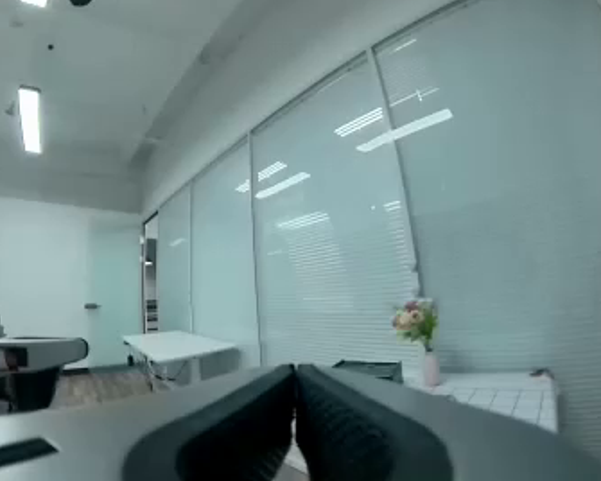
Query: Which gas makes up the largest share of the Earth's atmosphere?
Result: Nitrogen
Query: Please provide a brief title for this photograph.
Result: Gripper View of an Office Room
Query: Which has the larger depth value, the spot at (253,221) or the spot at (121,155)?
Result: the spot at (121,155)
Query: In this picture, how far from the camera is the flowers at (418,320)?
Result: roughly 0.80 metres
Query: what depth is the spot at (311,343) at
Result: roughly 1.47 metres
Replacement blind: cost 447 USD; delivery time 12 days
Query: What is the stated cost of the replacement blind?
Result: 447 USD
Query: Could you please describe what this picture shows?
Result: The picture shows an indoor room seen from behind a dark gripper, with a row of tall glass panels backed by blinds, white tables, and a vase of flowers.
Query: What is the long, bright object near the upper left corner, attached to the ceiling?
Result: A ceiling light
